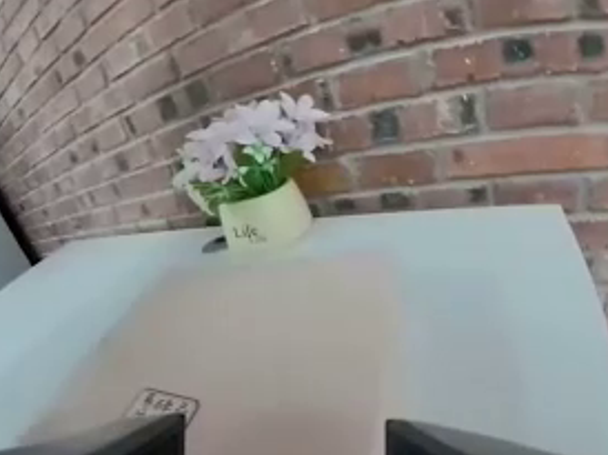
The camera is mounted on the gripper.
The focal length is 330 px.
The longest visible dimension of the pot is 11.7 centimetres.
To fit around the pot, the fingers should spread 6.9 centimetres.
The pot appears at a camera distance of 42.6 centimetres.
